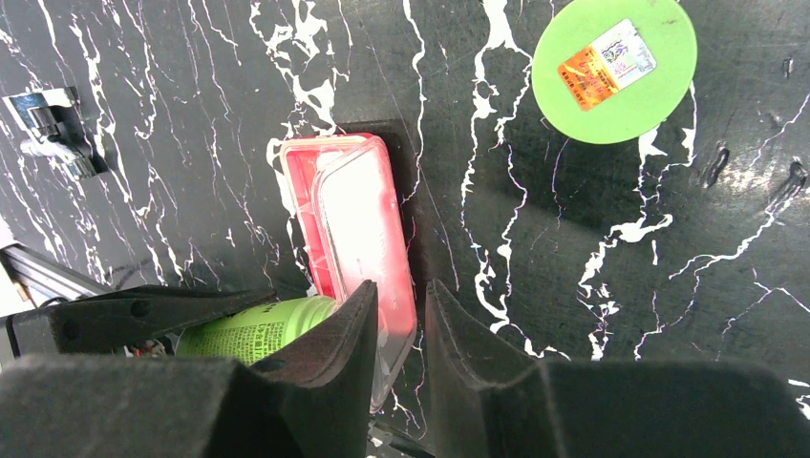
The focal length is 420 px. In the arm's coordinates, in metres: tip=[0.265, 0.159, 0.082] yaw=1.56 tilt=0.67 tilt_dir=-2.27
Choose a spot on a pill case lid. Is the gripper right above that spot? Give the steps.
Pill case lid: pixel (368, 230)
Going straight down, the gripper lands at: (474, 216)
Gap right in the picture ~ -0.042 m
Gap up in the picture ~ -0.004 m
Picture right, in the arm's axes = (cos(yaw), sin(yaw)) = (cos(1.56), sin(1.56)) = (0.011, 1.000)
Picture up, in the arm's axes = (-sin(yaw), cos(yaw)) = (-1.000, 0.011)
Move = gap right * picture right + gap up * picture up = -0.042 * (0.011, 1.000) + (-0.004) * (-1.000, 0.011) = (0.004, -0.042) m
Goal = tip + move = (0.265, 0.159) + (0.004, -0.042) = (0.269, 0.117) m
Length of the move = sqrt(0.004**2 + (-0.042)**2) = 0.042 m
Lined up (within 0.02 m)? 0.042 >= 0.02, so no
